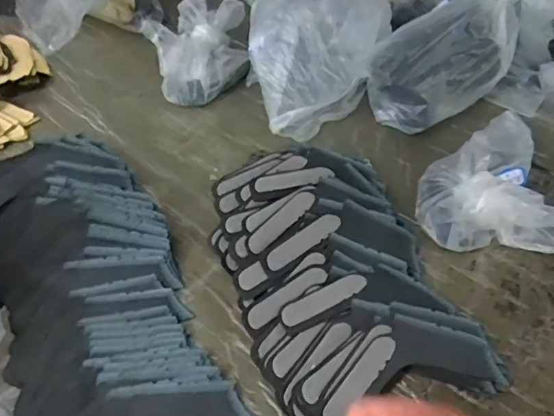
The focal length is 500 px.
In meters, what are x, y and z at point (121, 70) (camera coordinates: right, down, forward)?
(-0.223, -0.197, 0.712)

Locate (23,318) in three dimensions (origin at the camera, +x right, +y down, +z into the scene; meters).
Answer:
(-0.220, 0.096, 0.436)

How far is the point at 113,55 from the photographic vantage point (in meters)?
0.74

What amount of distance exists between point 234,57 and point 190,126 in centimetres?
11.9

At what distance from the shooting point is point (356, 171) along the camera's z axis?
53.4cm

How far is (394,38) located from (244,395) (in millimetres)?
421

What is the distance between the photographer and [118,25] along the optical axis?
0.78 meters

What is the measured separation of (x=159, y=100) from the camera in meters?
0.67

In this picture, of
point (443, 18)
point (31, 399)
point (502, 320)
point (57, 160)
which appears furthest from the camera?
point (443, 18)

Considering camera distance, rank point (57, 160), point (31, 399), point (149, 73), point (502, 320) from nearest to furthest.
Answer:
point (31, 399) < point (502, 320) < point (57, 160) < point (149, 73)

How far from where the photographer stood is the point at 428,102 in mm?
591

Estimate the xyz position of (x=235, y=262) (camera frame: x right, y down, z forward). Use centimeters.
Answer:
(-3.9, 5.1, 47.1)

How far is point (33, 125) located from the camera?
632 millimetres

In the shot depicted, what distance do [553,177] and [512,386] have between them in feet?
0.91

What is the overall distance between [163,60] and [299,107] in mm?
190

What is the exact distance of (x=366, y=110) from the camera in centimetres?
62.5

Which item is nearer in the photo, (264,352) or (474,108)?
(264,352)

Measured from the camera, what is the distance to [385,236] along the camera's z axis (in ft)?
1.58

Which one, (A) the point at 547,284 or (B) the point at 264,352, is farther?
(A) the point at 547,284

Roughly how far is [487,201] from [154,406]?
34.4cm

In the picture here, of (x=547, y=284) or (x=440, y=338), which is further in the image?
(x=547, y=284)

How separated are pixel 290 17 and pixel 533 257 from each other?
392mm

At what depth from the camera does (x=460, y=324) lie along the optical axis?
421 millimetres
